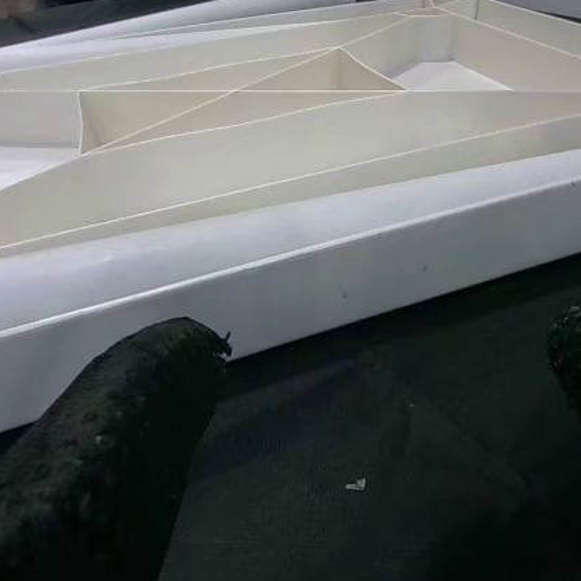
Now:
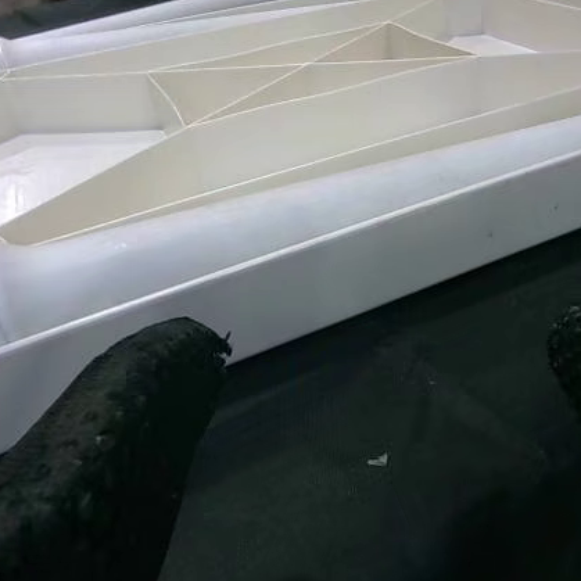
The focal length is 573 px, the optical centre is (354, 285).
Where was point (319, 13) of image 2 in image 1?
[276, 34]
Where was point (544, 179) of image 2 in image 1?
[423, 234]
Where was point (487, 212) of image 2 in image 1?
[358, 267]
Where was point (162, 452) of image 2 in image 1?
on the gripper
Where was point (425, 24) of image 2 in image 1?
[386, 50]
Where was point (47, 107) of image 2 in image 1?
out of view
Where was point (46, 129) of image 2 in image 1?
out of view
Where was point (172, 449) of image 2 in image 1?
on the gripper
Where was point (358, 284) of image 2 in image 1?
hidden
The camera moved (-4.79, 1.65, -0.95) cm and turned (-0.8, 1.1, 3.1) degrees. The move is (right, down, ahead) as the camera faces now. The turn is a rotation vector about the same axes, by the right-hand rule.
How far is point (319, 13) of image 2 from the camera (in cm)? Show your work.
In image 1: (276, 34)
Lens distortion: small
Without the rotation = (276, 34) rotated by (0.8, -1.1, -3.1) degrees = (250, 29)
Disparity in x = 250 - 319 = -69 px
Pixels from centre = 250 - 354 = -104 px
Depth = (focal length * move right - pixels from centre * move ahead) / disparity = (573 * (-4.79) - (-104) * (-0.95)) / (-69) = (-2744.67 - 98.8) / (-69) = -2843.47 / (-69) = 41.2 cm
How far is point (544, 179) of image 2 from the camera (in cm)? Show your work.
In image 1: (423, 234)
Lens distortion: small
Without the rotation = (423, 234) rotated by (0.8, -1.1, -3.1) degrees = (409, 223)
Disparity in x = 409 - 544 = -135 px
Pixels from centre = 409 - 354 = 55 px
Depth = (focal length * move right - pixels from centre * move ahead) / disparity = (573 * (-4.79) - 55 * (-0.95)) / (-135) = (-2744.67 - (-52.25)) / (-135) = -2692.42 / (-135) = 19.9 cm
